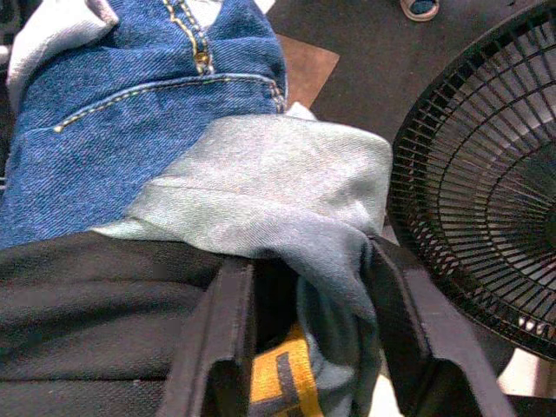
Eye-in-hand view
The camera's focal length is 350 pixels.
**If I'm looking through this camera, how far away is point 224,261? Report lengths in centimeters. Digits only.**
10

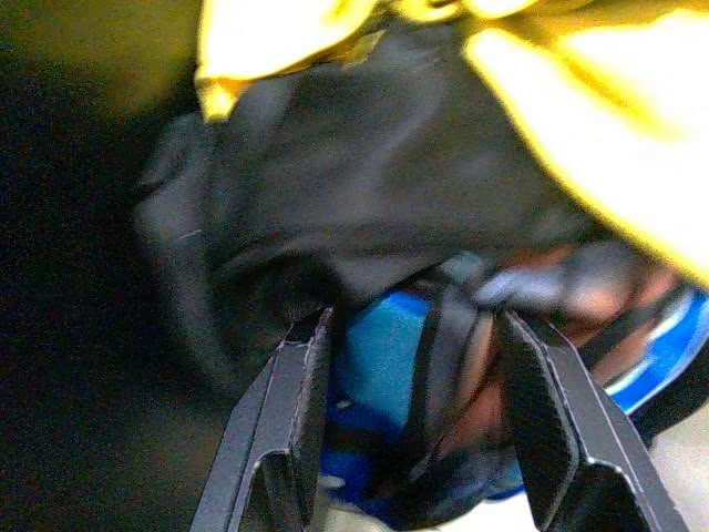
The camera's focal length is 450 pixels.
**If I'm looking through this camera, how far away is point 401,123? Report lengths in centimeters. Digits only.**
11

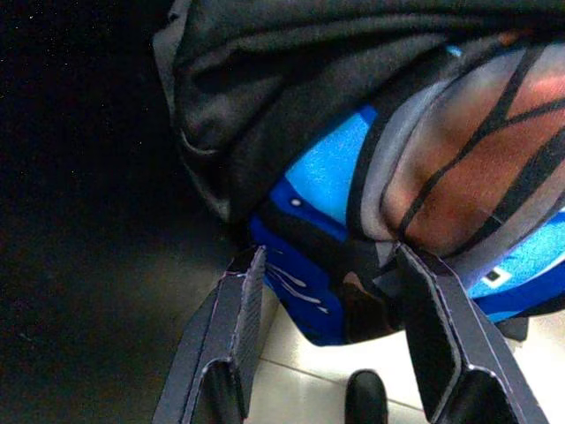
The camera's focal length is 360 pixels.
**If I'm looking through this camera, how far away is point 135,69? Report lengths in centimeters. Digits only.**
12

